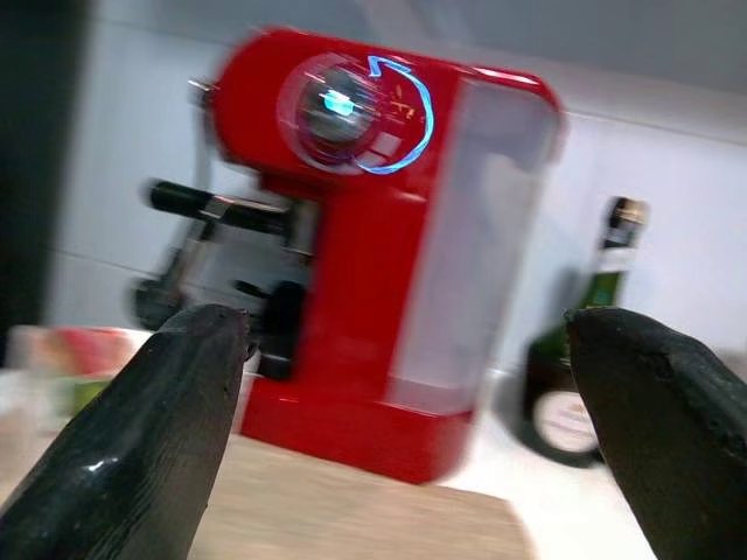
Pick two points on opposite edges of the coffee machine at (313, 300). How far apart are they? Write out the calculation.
True size ≈ 27.5 cm
Opposite edges: (270, 443), (391, 49)
Apparent size = √((391 - 270)² + (443 - 49)²) = 412 px
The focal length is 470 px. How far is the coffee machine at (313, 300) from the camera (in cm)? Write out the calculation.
Distance from the camera = focal length × true size / apparent size = 470 × 27.5 / 412 = 31.4 cm
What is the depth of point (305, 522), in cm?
25.6
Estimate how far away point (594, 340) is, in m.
0.089
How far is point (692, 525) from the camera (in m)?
0.066
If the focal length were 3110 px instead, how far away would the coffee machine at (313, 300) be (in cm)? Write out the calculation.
Distance from the camera = focal length × true size / apparent size = 3110 × 27.5 / 412 = 207.6 cm
